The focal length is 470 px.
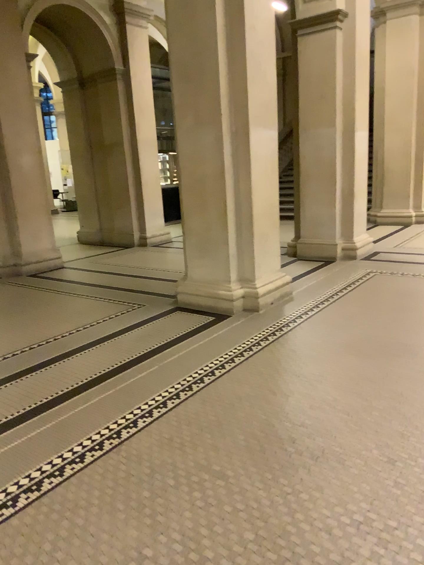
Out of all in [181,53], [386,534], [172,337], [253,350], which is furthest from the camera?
[181,53]

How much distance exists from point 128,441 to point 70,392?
77 centimetres

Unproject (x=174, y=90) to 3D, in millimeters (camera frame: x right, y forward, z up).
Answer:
(-348, 4449, 1768)

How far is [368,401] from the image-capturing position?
273cm

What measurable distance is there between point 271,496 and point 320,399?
0.91 metres

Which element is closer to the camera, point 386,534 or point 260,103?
point 386,534

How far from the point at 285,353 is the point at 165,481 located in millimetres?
1620

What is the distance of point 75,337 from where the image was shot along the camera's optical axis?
13.6 ft

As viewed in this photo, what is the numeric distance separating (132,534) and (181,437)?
0.69m

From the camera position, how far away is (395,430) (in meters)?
2.44

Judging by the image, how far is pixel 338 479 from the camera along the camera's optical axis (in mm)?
2096

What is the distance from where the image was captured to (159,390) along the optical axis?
10.0ft

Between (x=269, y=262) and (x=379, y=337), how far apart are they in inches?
61.6

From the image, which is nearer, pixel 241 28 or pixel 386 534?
pixel 386 534

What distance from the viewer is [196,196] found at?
4598mm

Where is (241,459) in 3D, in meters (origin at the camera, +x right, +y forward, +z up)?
(0.14, 2.28, -0.89)

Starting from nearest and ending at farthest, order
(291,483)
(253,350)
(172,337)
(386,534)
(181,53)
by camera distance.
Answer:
(386,534)
(291,483)
(253,350)
(172,337)
(181,53)

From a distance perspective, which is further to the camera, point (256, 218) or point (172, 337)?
point (256, 218)

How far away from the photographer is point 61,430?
2641mm

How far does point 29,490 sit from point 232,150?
10.6 feet

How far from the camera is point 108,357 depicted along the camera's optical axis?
3.65 metres

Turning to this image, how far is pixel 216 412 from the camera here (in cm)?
273

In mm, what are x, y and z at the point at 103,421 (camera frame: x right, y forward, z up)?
(-621, 2709, -842)
